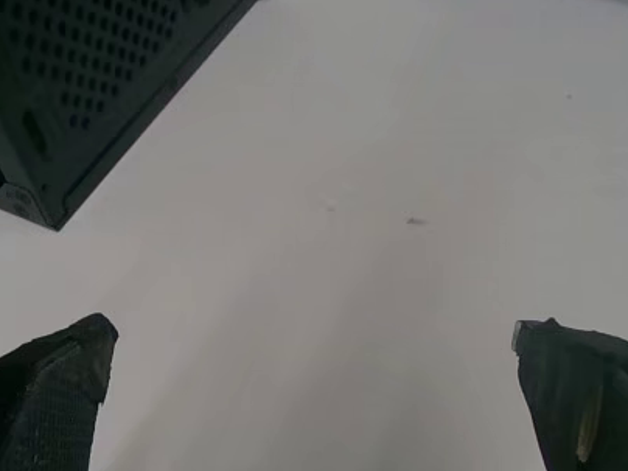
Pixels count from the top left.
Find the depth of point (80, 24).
8.2 inches

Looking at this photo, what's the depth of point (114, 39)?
8.9 inches

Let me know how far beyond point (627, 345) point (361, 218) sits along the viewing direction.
6.2 inches

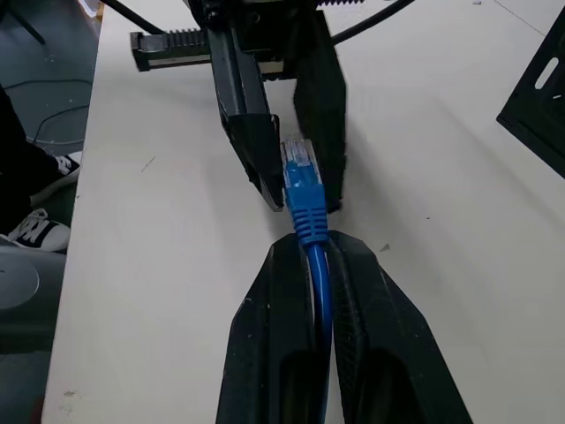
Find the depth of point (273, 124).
4.6 inches

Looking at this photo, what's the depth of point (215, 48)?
4.8 inches

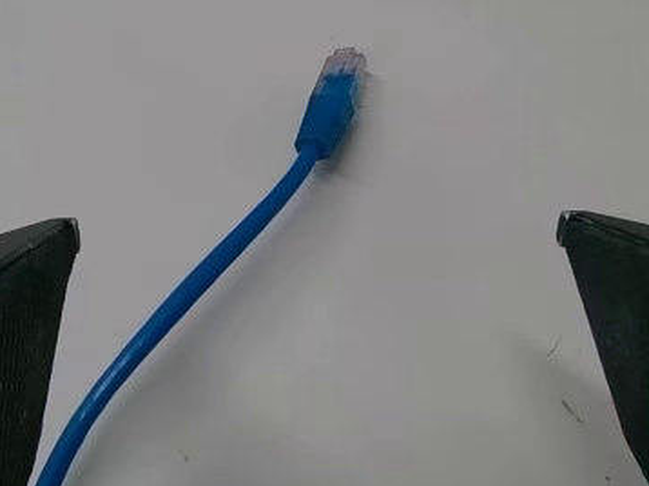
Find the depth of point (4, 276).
2.9 inches

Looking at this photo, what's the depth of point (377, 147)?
7.4 inches

